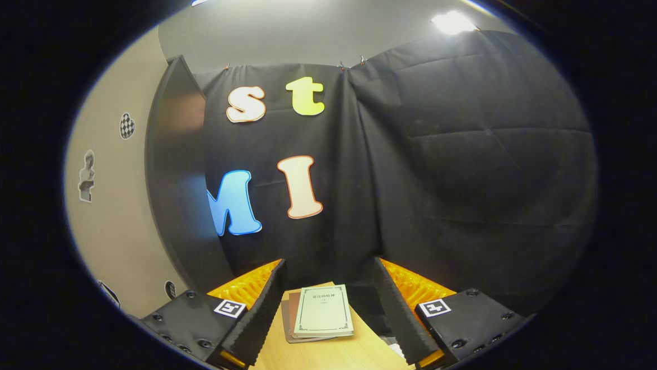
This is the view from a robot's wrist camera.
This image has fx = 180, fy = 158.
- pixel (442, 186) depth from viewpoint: 61 centimeters.
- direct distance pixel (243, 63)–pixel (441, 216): 139 centimeters.
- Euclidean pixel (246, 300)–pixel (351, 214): 85 centimeters.
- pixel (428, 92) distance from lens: 58 centimeters.
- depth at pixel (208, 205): 49 centimeters.
